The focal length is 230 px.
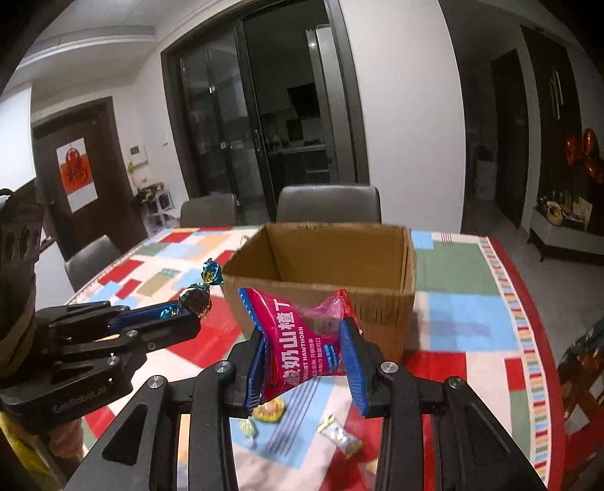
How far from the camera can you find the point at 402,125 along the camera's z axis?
104.9 centimetres

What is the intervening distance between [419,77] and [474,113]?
98.76 inches

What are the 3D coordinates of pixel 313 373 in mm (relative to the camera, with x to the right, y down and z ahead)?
(4, 56, 106)

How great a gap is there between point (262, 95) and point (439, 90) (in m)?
3.168

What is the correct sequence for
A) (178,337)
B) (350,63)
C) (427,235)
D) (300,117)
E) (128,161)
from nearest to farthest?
(178,337) < (427,235) < (350,63) < (128,161) < (300,117)

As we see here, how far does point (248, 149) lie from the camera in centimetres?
159.1

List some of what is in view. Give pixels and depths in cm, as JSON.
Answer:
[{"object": "pink hawthorn packet", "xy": [298, 332], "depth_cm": 10.7}]

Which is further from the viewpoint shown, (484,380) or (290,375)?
(484,380)

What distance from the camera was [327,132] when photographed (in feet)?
4.789

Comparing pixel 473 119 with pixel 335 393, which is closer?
pixel 335 393

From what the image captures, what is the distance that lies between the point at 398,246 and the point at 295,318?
26.1cm

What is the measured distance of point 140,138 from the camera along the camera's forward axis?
168.0 centimetres

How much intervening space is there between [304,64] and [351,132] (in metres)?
2.559

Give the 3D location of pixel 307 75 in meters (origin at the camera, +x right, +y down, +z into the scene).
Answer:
(0.036, -2.738, 2.657)

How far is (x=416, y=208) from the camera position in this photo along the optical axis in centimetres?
128.1

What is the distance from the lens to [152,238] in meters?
0.974

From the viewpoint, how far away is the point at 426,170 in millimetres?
1132

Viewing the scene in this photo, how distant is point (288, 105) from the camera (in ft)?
10.160
